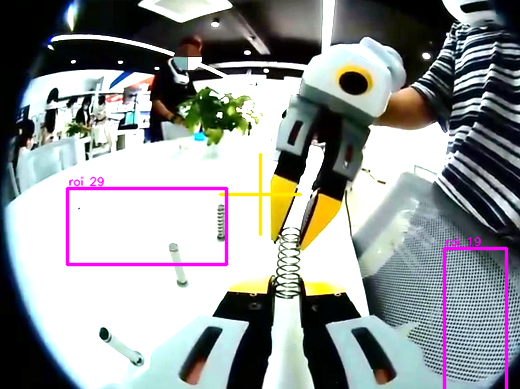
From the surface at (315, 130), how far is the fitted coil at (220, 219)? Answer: 18 centimetres.
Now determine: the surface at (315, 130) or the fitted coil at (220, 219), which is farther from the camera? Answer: The fitted coil at (220, 219).
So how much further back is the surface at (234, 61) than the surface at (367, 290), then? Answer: 335 centimetres.
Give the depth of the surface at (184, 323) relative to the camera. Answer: 14 centimetres.
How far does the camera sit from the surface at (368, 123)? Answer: 14 centimetres.
